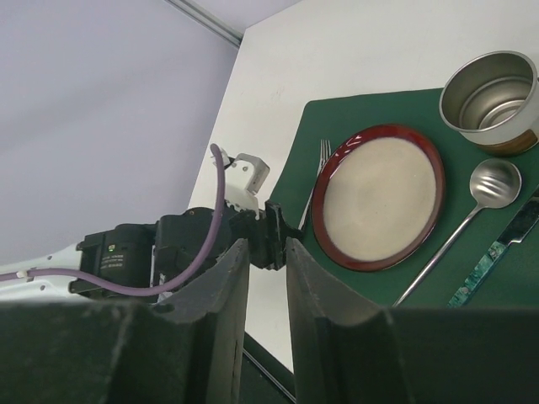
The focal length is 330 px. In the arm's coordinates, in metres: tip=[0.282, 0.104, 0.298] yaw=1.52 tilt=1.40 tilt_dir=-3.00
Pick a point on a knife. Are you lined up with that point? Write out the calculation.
Knife: pixel (526, 216)
Where the gripper would land, going straight down: (486, 302)
Gap right in the image ≈ 0.053 m
Gap up in the image ≈ 0.075 m
Image right, in the arm's axes = (cos(yaw), sin(yaw)) = (cos(1.52), sin(1.52)) = (0.051, 0.999)
Image up, in the arm's axes = (-sin(yaw), cos(yaw)) = (-0.999, 0.051)
Move = gap right × image right + gap up × image up = 0.053 × (0.051, 0.999) + 0.075 × (-0.999, 0.051) = (-0.072, 0.057) m
Goal = tip + move = (0.282, 0.104) + (-0.072, 0.057) = (0.210, 0.161) m
Length of the move = √((-0.072)² + 0.057²) = 0.092 m
Lined up (within 0.02 m)? 0.092 ≥ 0.02, so no
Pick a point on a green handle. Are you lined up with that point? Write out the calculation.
Green handle: pixel (483, 268)
Where the gripper would land, going straight down: (486, 302)
Gap right in the image ≈ 0.006 m
Gap up in the image ≈ 0.032 m
Image right, in the arm's axes = (cos(yaw), sin(yaw)) = (cos(1.52), sin(1.52)) = (0.051, 0.999)
Image up, in the arm's axes = (-sin(yaw), cos(yaw)) = (-0.999, 0.051)
Move = gap right × image right + gap up × image up = 0.006 × (0.051, 0.999) + 0.032 × (-0.999, 0.051) = (-0.032, 0.008) m
Goal = tip + move = (0.282, 0.104) + (-0.032, 0.008) = (0.250, 0.112) m
Length of the move = √((-0.032)² + 0.008²) = 0.033 m
Lined up (within 0.02 m)? 0.033 ≥ 0.02, so no
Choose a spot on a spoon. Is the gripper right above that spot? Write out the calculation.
Spoon: pixel (494, 180)
Where the gripper would land, going straight down: (486, 302)
Gap right in the image ≈ 0.041 m
Gap up in the image ≈ 0.111 m
Image right, in the arm's axes = (cos(yaw), sin(yaw)) = (cos(1.52), sin(1.52)) = (0.051, 0.999)
Image up, in the arm's axes = (-sin(yaw), cos(yaw)) = (-0.999, 0.051)
Move = gap right × image right + gap up × image up = 0.041 × (0.051, 0.999) + 0.111 × (-0.999, 0.051) = (-0.109, 0.047) m
Goal = tip + move = (0.282, 0.104) + (-0.109, 0.047) = (0.173, 0.151) m
Length of the move = √((-0.109)² + 0.047²) = 0.119 m
Lined up (within 0.02 m)? 0.119 ≥ 0.02, so no
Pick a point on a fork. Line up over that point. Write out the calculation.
Fork: pixel (324, 143)
Where the gripper would land, going straight down: (486, 302)
Gap right in the image ≈ -0.179 m
Gap up in the image ≈ 0.281 m
Image right, in the arm's axes = (cos(yaw), sin(yaw)) = (cos(1.52), sin(1.52)) = (0.051, 0.999)
Image up, in the arm's axes = (-sin(yaw), cos(yaw)) = (-0.999, 0.051)
Move = gap right × image right + gap up × image up = -0.179 × (0.051, 0.999) + 0.281 × (-0.999, 0.051) = (-0.290, -0.164) m
Goal = tip + move = (0.282, 0.104) + (-0.290, -0.164) = (-0.008, -0.060) m
Length of the move = √((-0.290)² + (-0.164)²) = 0.333 m
Lined up before the move (within 0.02 m)? 0.333 ≥ 0.02, so no
